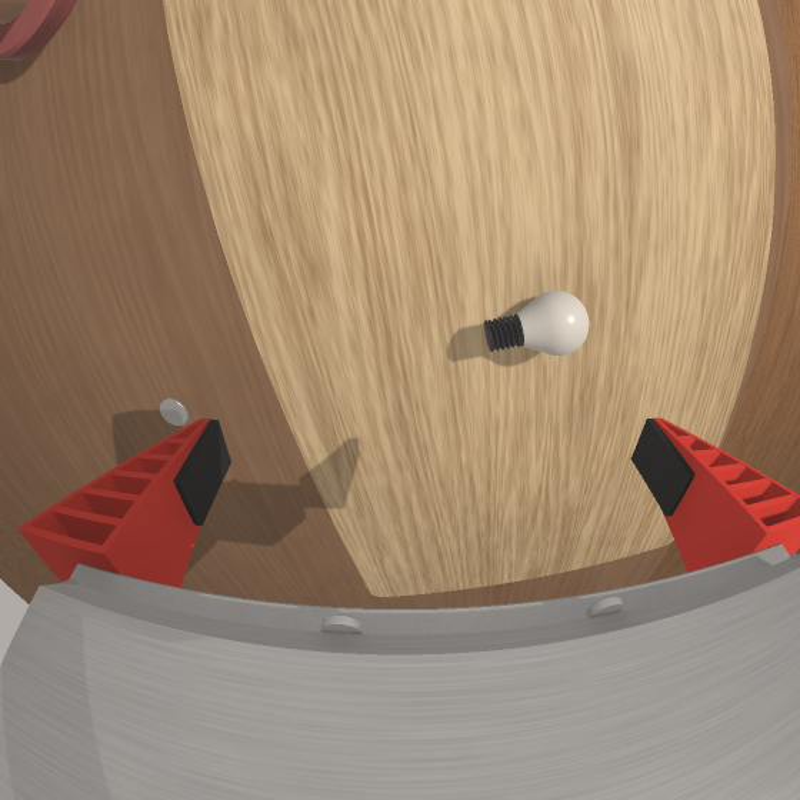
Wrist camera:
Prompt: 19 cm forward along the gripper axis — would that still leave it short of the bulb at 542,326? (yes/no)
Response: No.

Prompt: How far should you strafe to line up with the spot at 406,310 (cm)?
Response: 0.7 to the left

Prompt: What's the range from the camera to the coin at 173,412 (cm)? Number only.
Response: 24.0

